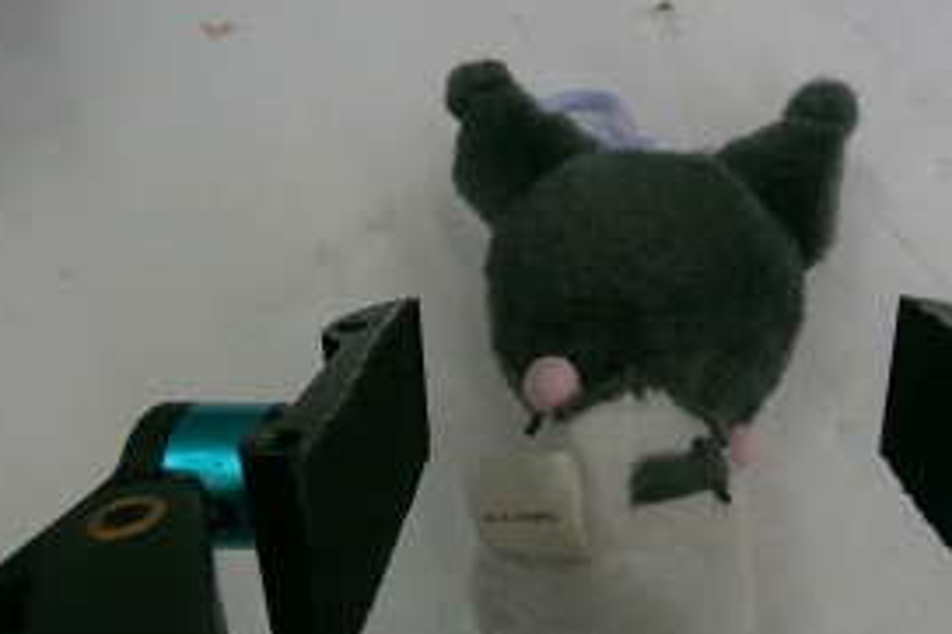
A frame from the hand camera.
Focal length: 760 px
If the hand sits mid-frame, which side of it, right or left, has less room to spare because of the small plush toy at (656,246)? right
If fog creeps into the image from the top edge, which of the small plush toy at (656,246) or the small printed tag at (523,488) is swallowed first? the small plush toy
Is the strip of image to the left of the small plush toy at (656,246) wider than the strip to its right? yes
